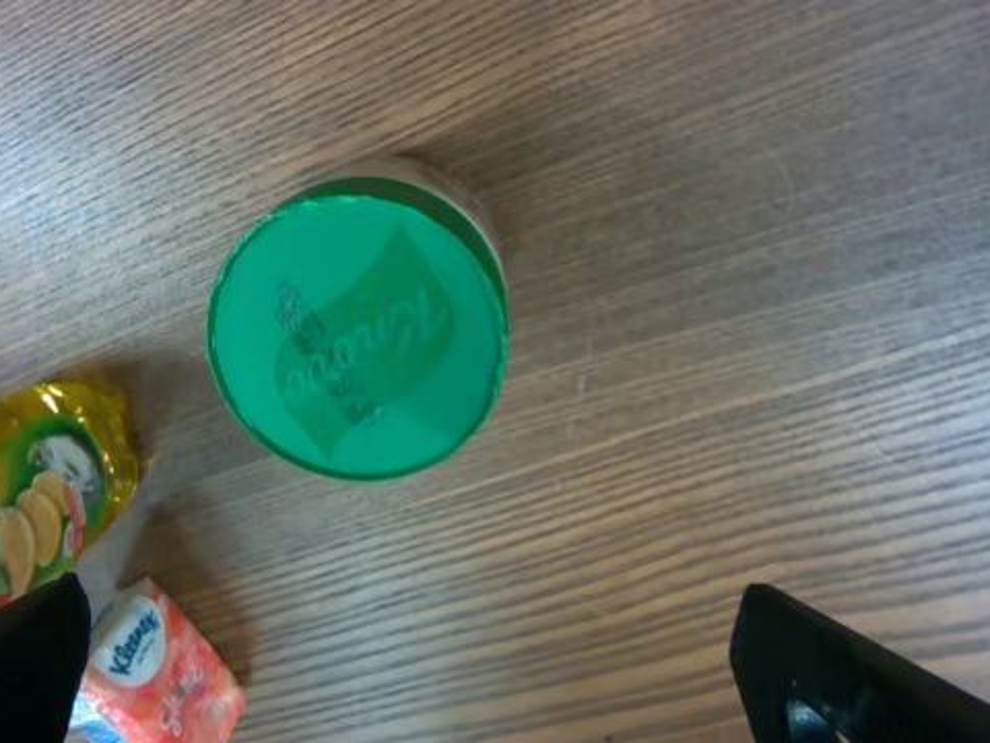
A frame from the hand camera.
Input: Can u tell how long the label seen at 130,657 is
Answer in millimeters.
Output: ~32 mm
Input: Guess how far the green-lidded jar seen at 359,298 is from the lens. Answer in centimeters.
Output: ~13.9 cm
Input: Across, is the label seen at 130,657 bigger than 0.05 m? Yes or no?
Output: no
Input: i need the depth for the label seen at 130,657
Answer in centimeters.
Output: ~25.0 cm
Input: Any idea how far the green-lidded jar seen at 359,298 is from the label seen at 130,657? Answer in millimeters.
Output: ~190 mm
